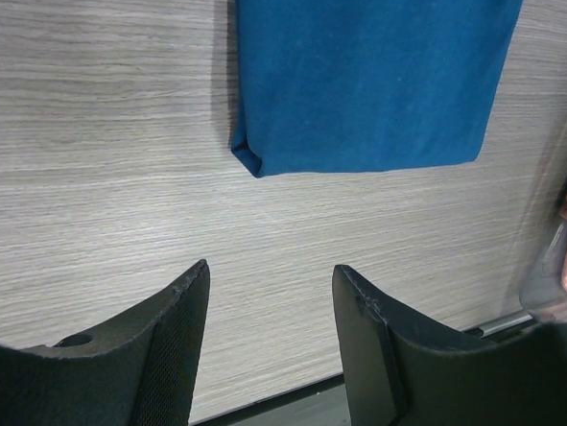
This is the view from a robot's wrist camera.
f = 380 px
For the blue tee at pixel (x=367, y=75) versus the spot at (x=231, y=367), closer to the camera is the blue tee at pixel (x=367, y=75).
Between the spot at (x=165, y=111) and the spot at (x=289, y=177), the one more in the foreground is the spot at (x=165, y=111).
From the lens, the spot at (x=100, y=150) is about 21 cm away.
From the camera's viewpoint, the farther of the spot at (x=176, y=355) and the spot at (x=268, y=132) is the spot at (x=268, y=132).
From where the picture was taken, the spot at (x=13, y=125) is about 19 cm away.
